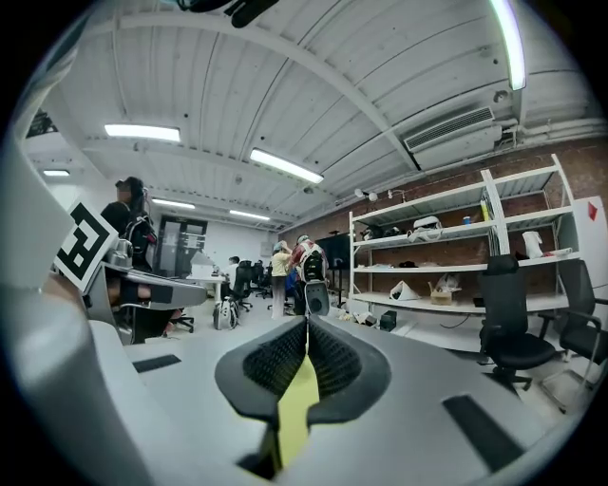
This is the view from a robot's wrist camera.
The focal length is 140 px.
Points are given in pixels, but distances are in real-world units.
As the crow flies, the spot at (x=368, y=286) to the spot at (x=330, y=243) is 1.19 metres.
distance from the spot at (x=244, y=146) to the spot at (x=204, y=166) is roughly 1.17 metres
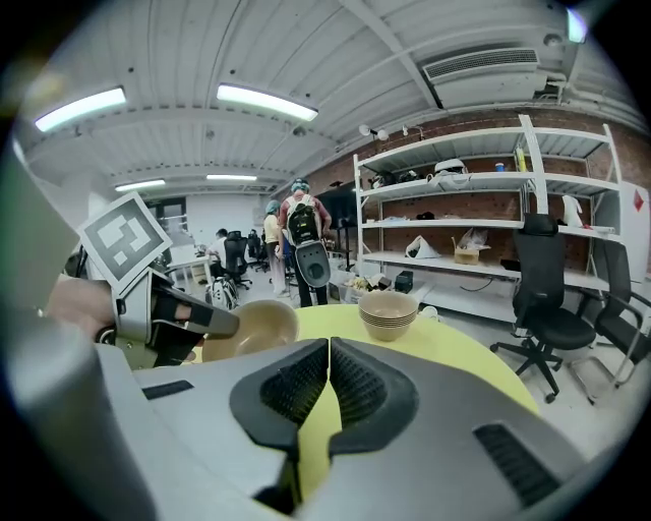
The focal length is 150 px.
As the crow flies, the spot at (x=215, y=197) to the spot at (x=439, y=344) is 6.11 metres.
distance from the spot at (x=408, y=315) to the spot at (x=257, y=327) is roughly 0.24 metres
